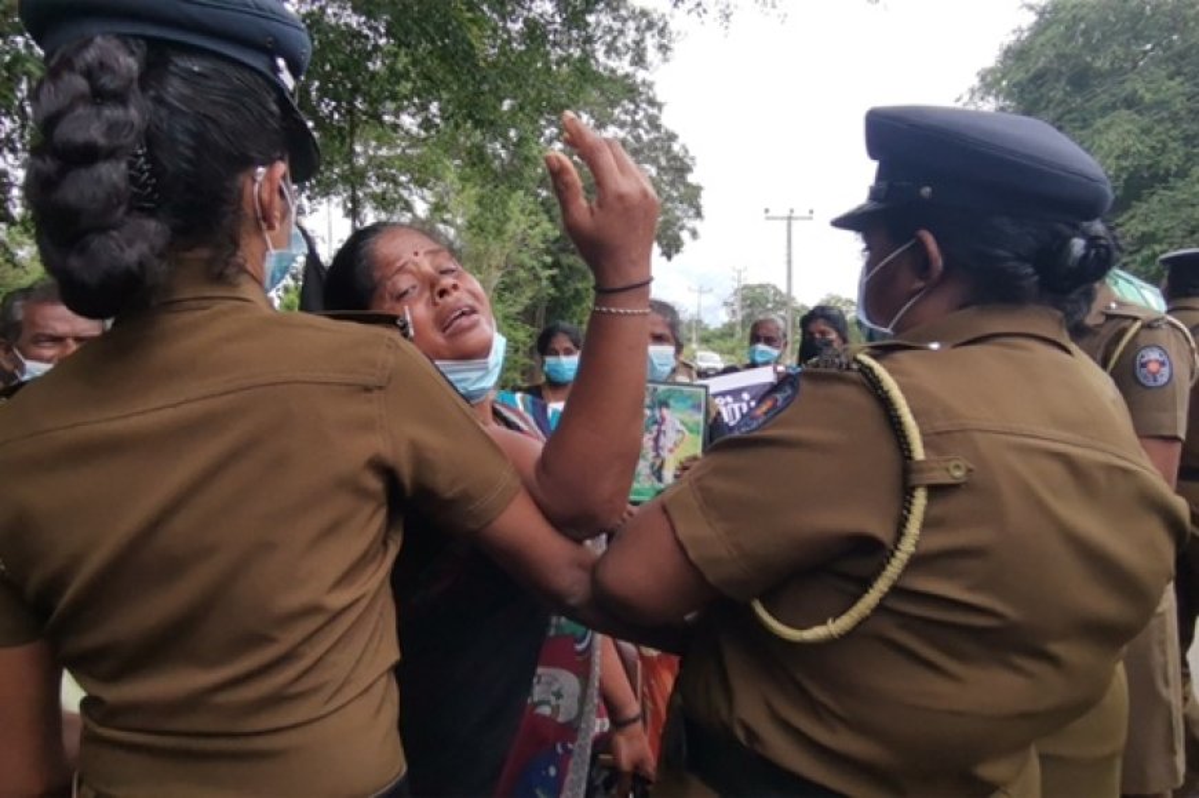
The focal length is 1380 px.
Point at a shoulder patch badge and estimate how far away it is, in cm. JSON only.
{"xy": [769, 404], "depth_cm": 128.6}
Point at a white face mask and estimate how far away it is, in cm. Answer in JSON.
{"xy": [284, 255], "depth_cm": 128.4}
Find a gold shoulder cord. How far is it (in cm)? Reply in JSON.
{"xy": [907, 518], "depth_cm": 118.1}
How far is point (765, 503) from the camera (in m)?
1.207
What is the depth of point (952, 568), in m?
1.184
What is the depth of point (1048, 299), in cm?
135.3
